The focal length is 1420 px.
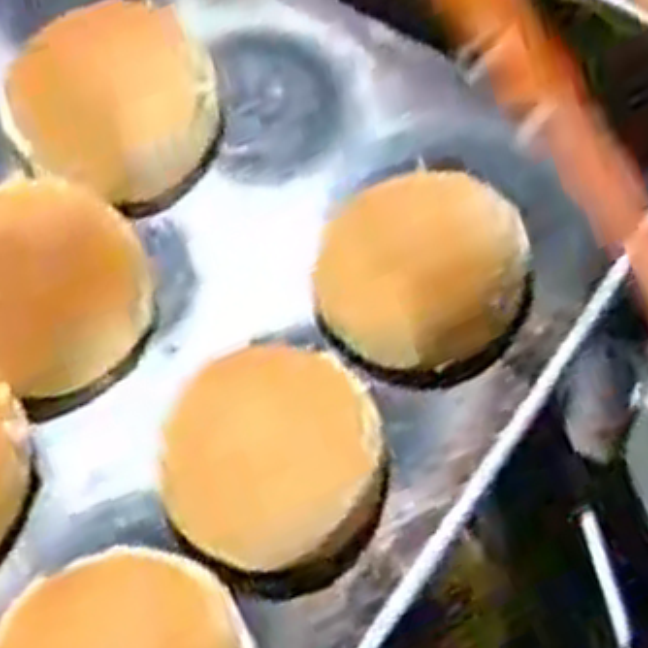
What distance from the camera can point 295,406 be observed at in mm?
610

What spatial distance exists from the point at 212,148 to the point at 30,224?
11.3 cm

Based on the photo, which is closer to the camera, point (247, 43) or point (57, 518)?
point (57, 518)

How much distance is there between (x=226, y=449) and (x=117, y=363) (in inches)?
2.62

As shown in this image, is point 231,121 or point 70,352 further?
point 231,121

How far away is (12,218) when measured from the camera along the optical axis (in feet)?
2.002

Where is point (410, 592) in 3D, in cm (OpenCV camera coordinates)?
(3.1, 9.8, 51.1)

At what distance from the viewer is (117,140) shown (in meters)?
0.661

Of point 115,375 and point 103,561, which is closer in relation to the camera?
point 103,561

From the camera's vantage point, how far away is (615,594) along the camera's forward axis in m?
0.572

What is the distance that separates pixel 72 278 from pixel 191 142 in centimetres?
9.9

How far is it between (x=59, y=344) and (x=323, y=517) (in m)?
0.139

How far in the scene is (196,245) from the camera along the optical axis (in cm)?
66.2

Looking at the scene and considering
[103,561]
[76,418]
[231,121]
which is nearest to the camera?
[103,561]

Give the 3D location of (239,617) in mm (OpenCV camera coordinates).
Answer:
(-34, 119, 568)

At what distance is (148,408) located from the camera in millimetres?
628

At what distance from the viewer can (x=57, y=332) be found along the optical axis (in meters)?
0.620

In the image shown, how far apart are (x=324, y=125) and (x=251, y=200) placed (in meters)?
0.055

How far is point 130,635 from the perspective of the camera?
1.831 ft

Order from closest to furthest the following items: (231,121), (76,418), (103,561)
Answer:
1. (103,561)
2. (76,418)
3. (231,121)

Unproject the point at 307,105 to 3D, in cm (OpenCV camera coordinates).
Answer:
(-0.8, -10.5, 69.8)

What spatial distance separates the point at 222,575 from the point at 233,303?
0.133 meters

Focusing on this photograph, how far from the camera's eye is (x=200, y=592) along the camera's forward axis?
57.2 centimetres
